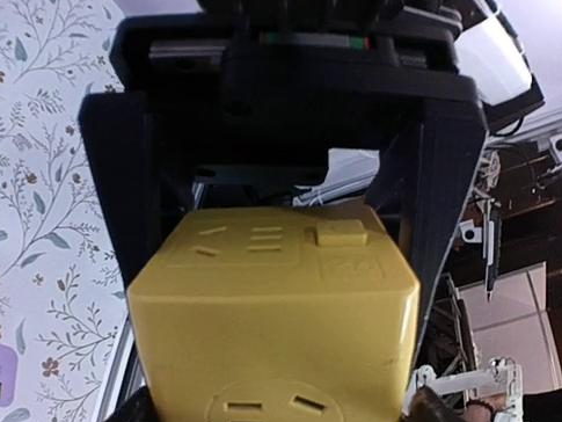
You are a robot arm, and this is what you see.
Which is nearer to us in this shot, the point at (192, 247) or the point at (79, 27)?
It's the point at (192, 247).
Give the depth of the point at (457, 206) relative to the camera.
The depth is 9.2 cm.
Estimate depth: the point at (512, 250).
It's about 441.1 cm away.
